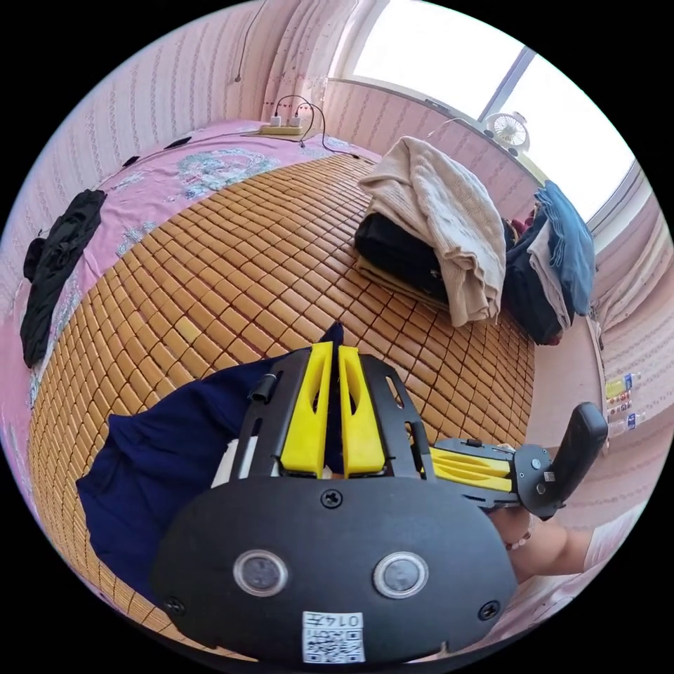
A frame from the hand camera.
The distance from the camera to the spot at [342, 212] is fourteen inches.
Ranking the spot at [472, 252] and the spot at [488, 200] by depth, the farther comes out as the spot at [488, 200].
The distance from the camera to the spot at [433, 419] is nine inches.
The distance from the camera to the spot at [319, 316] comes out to ten inches.
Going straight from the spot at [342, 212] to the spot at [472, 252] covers ten inches.
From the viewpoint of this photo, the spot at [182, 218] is ten inches away.
